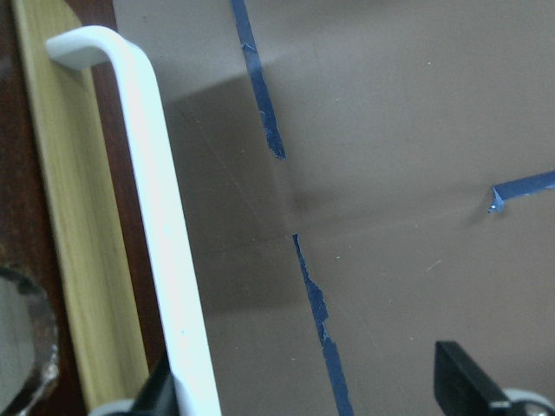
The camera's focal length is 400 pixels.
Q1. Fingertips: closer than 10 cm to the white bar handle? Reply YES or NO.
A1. NO.

